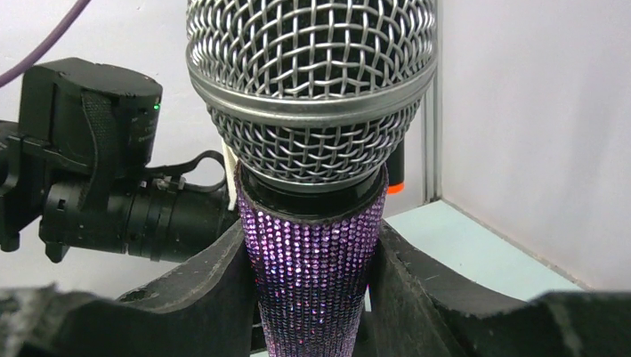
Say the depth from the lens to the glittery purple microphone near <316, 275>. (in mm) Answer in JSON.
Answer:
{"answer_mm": 99}
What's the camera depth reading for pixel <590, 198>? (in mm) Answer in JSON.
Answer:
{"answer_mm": 527}
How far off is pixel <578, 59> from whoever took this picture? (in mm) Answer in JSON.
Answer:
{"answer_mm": 492}
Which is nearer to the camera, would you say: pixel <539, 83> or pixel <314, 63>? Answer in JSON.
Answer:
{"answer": "pixel <314, 63>"}
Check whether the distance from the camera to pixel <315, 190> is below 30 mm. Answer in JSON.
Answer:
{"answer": false}
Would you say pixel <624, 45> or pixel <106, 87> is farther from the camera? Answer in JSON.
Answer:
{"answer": "pixel <624, 45>"}
